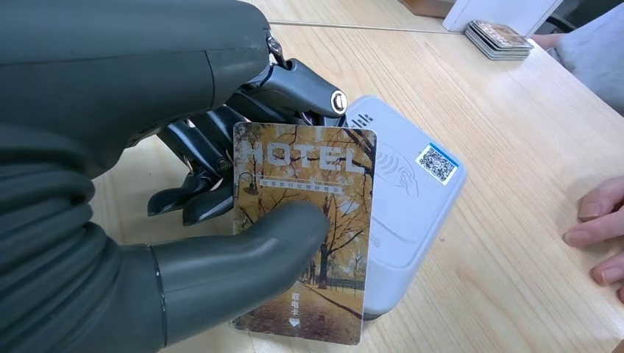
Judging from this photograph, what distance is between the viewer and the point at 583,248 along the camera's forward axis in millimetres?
225

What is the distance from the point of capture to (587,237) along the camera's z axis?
219 millimetres

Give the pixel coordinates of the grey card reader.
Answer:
[405, 191]

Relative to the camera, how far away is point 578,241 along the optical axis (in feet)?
0.722
